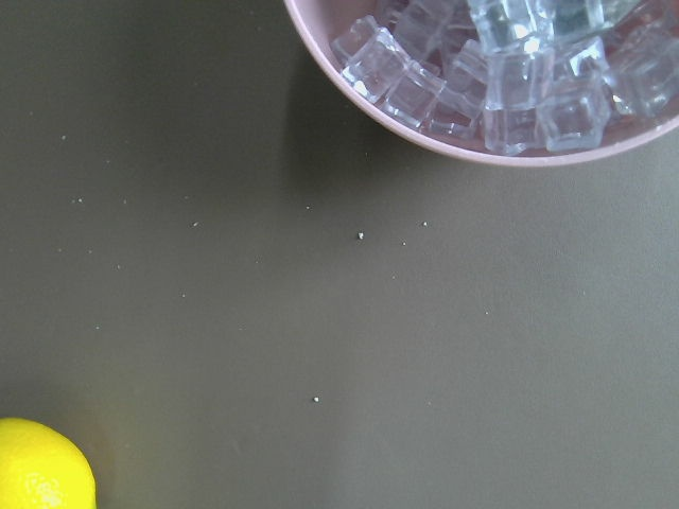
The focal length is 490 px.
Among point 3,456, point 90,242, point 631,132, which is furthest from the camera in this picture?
point 90,242

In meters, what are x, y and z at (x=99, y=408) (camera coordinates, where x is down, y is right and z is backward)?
(0.097, -0.150, -0.305)

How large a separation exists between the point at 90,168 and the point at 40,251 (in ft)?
0.20

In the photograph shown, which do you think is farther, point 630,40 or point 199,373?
point 199,373

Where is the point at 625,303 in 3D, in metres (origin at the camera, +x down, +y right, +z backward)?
(0.029, 0.162, -0.280)

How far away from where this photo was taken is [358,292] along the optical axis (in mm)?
291

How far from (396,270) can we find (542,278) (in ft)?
0.28

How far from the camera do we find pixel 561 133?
0.20m

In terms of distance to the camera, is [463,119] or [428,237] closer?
[463,119]

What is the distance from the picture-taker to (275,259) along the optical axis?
29.5cm

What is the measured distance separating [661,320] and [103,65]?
363mm

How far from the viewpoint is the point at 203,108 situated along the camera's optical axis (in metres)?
0.30

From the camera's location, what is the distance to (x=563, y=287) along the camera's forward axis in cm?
28.2

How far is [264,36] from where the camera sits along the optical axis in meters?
0.29

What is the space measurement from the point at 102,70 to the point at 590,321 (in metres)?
0.33

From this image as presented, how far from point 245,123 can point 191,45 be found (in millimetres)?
58

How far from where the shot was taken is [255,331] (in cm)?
29.6

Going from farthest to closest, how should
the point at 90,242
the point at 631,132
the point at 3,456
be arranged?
the point at 90,242 → the point at 3,456 → the point at 631,132

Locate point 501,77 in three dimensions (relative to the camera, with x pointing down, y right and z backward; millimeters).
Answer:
(-75, 68, -209)

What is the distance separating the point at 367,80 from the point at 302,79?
0.08 metres

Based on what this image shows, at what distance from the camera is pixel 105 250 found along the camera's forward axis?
302 millimetres

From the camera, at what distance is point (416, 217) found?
0.29 metres

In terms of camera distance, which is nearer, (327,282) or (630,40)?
(630,40)
